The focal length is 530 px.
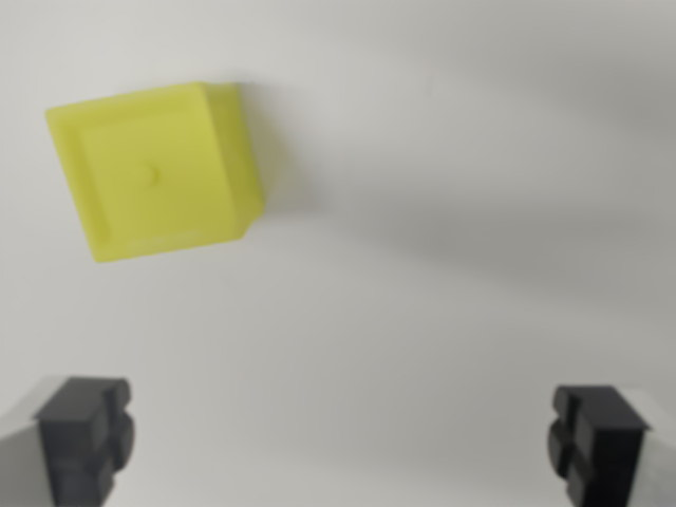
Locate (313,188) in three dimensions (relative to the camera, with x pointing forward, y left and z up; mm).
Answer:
(234, 14, 29)

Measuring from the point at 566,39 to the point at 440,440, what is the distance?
0.191 meters

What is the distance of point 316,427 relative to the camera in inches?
10.49

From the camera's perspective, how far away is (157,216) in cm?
18.8

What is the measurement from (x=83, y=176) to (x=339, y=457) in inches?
7.00

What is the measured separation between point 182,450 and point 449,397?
136 mm

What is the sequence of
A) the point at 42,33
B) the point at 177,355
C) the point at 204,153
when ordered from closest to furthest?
the point at 204,153 → the point at 42,33 → the point at 177,355

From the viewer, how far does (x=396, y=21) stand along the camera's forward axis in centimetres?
21.6

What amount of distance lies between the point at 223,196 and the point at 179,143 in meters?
0.023

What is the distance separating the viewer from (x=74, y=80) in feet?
0.739

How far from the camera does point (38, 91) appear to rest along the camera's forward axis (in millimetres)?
227

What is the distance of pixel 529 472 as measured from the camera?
0.894ft

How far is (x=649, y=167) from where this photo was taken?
0.231 meters

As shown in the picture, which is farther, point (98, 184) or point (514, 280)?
point (514, 280)

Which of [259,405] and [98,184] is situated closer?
[98,184]

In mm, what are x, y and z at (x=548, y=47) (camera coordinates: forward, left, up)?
(218, -82, 84)

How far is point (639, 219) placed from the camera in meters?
0.237

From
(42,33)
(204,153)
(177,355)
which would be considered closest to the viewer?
(204,153)

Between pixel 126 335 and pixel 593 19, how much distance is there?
0.245 m

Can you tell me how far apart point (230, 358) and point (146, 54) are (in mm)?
139

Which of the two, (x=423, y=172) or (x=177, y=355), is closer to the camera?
(x=423, y=172)

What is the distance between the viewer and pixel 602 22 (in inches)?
8.48

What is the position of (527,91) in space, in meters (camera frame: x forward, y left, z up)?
(0.223, -0.075, 0.068)
